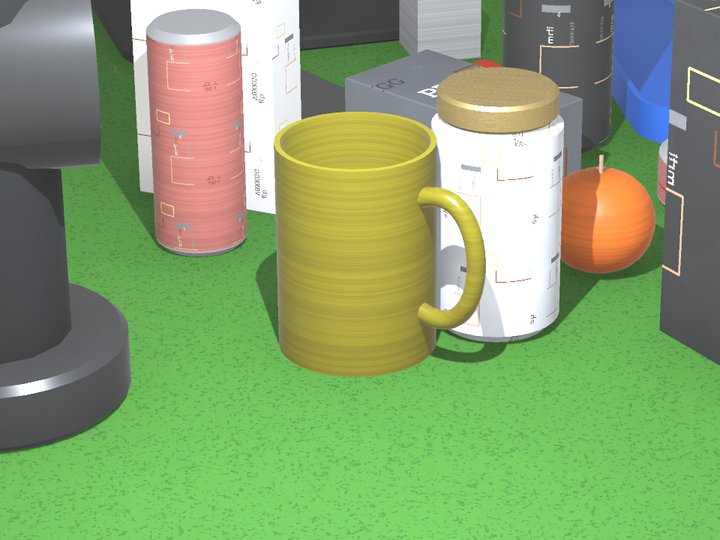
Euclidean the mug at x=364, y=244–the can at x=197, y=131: 0.18 m.
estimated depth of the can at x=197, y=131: 1.36 m.
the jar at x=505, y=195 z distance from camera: 1.25 m.
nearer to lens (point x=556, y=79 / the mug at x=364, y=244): The mug at x=364, y=244.
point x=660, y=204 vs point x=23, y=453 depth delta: 0.27 m.
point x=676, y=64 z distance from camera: 1.23 m.
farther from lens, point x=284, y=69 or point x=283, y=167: Point x=284, y=69.
